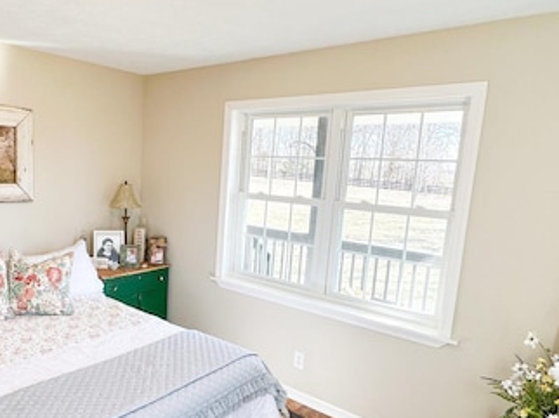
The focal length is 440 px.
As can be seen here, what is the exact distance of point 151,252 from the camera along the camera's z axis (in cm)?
362

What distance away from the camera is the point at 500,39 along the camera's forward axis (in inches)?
97.4

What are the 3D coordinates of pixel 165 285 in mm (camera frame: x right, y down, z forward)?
(-1001, 666, 3654)

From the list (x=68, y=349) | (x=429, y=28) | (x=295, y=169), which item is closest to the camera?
(x=68, y=349)

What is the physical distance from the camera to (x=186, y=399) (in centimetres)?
177

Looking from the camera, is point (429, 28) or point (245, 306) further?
point (245, 306)

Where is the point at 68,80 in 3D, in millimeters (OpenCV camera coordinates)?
(-1609, -973, 3132)

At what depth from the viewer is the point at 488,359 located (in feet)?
8.32

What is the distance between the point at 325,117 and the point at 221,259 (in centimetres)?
129

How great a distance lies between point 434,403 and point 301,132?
184 centimetres

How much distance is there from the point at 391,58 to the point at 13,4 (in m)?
2.05

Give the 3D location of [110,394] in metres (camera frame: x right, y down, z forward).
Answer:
(-0.69, 0.76, 1.66)

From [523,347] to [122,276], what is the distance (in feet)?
8.17

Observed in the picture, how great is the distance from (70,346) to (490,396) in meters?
2.20

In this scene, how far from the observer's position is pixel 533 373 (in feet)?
6.59

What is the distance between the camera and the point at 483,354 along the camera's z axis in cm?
255

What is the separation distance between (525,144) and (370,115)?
2.67 ft

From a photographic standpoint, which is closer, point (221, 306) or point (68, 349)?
point (68, 349)

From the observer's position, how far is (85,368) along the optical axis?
72.5 inches

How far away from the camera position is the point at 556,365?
1.92 metres

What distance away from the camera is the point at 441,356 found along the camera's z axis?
2654 millimetres

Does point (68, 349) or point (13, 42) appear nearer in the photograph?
point (68, 349)

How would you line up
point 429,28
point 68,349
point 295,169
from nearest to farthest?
point 68,349 → point 429,28 → point 295,169
